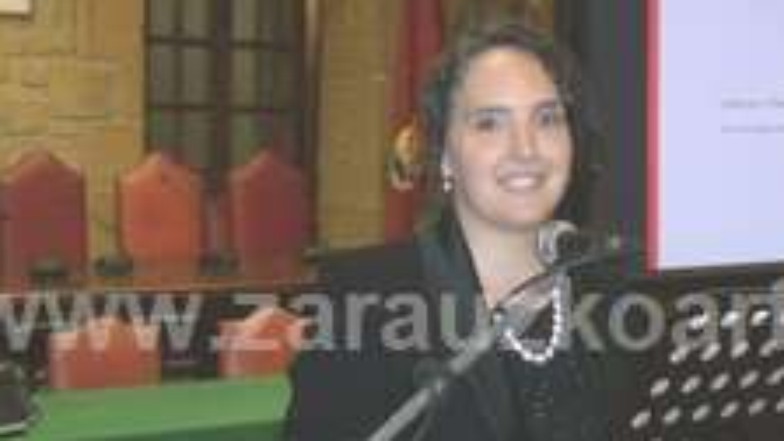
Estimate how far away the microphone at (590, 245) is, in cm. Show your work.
Edges: (537, 237), (632, 248)
Actual size parallel to the image plane ≈ 9.5 cm
Size in pixels = √((632 − 537)² + (248 − 237)²) = 96 px
Focal length ≈ 1860 px
Distance from the camera = focal length × actual size ÷ size in pixels = 1860 × 9.5 ÷ 96 = 184.1 cm
